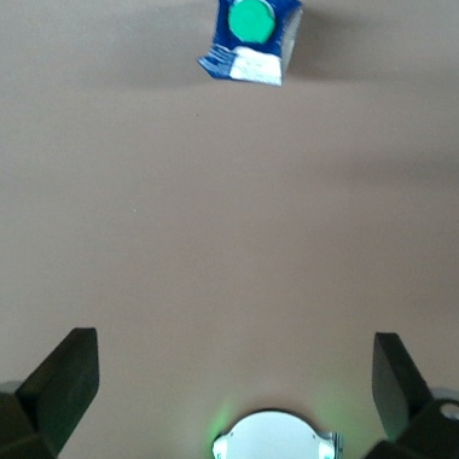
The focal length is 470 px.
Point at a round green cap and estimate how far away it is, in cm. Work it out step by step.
Position in the image: (253, 18)
Edge pixels: (228, 20), (274, 20)
Apparent span = 274 − 228 = 46 px
True span ≈ 3.4 cm
Distance = focal length × true span / apparent span = 470 × 3.4 / 46 = 34.7 cm
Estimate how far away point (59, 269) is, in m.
0.654
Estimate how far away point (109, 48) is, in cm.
55.4
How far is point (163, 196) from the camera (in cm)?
61.1
